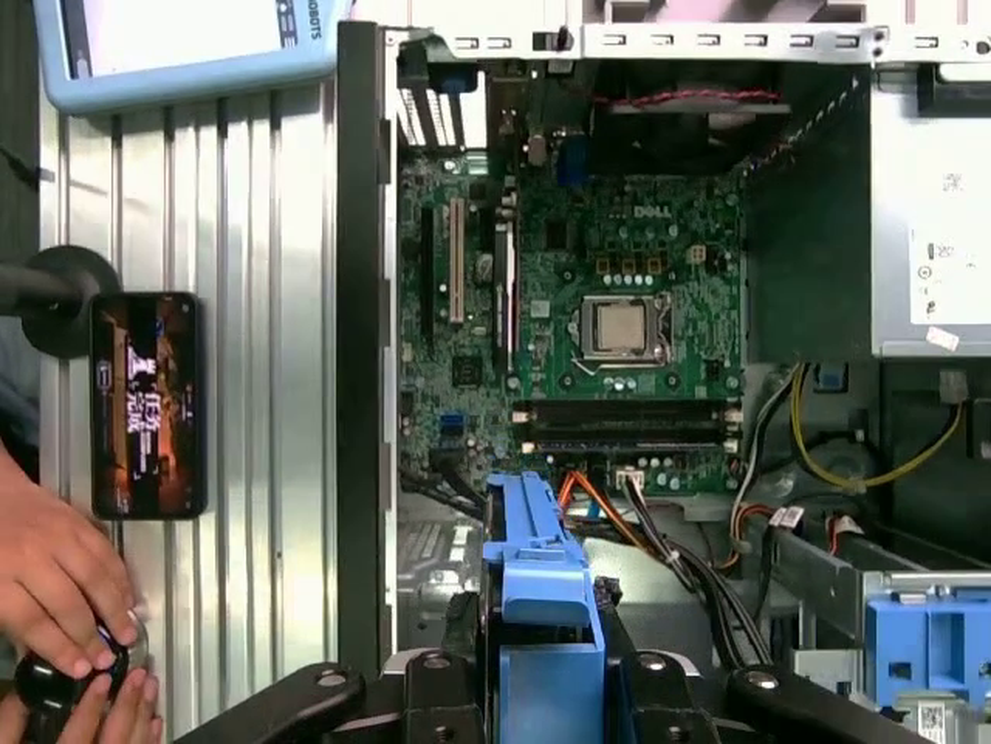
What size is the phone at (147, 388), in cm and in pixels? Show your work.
Actual size: about 16.3 cm
Endpoints: (147, 293), (149, 518)
Size in the image = sqrt((149 - 147)^2 + (518 - 293)^2) = 225 px
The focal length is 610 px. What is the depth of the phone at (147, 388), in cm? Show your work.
Depth = focal length * actual size / size in the image = 610 * 16.3 / 225 = 44.2 cm
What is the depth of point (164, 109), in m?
0.454
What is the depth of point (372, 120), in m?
0.282
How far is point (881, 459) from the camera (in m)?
0.443
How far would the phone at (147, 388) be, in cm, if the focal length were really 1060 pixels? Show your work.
Depth = focal length * actual size / size in the image = 1060 * 16.3 / 225 = 76.8 cm
